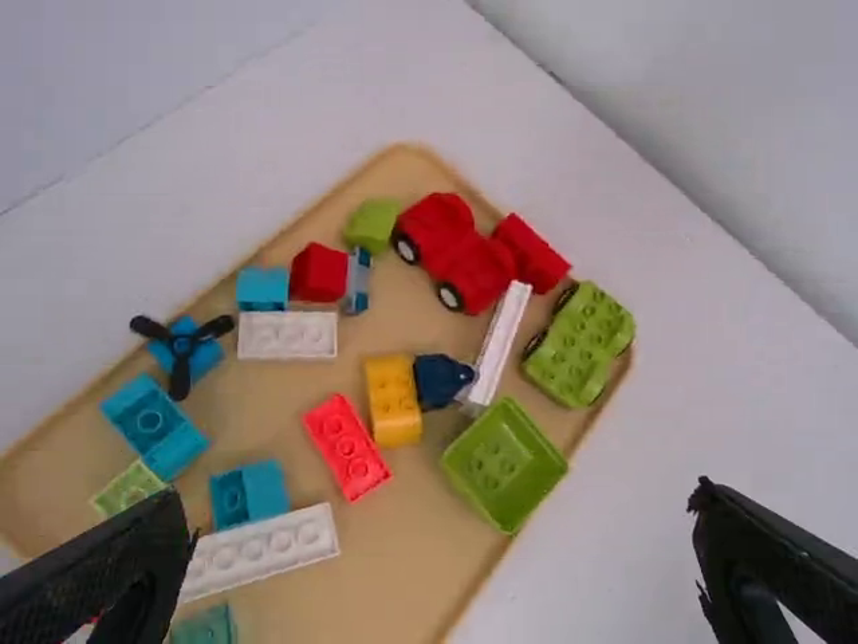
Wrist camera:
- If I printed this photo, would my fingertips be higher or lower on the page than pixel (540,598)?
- higher
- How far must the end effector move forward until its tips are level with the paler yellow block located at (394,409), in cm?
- 21.8 cm
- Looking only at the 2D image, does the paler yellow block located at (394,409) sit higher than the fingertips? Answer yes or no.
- yes
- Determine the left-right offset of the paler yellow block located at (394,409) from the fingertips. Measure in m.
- left: 0.031 m
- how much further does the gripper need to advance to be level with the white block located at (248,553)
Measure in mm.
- 145 mm
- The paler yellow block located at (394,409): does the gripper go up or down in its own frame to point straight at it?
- down
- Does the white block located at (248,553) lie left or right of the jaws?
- left
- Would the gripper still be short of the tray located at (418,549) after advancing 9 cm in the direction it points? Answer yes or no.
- yes
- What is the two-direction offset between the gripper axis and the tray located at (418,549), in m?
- left: 0.015 m, down: 0.208 m
